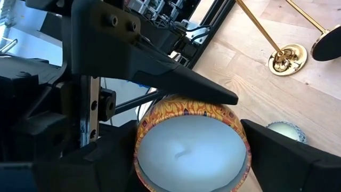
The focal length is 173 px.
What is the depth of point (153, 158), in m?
0.09
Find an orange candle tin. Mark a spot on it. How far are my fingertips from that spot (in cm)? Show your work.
Where the fingertips would meet: pixel (188, 126), depth ≈ 10.9 cm
Orange candle tin: pixel (191, 146), depth ≈ 9.0 cm
Forward = object depth - fingertip depth = 9.0 - 10.9 = -1.9 cm
Right of the fingertips ≈ 0.0 cm
Down from the fingertips ≈ 0.7 cm
Straight-line distance = √(forward² + right² + down²) = √((-1.9)² + 0.0² + 0.7²) = 2.0 cm
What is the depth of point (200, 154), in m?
0.09
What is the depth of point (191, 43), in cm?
52.5
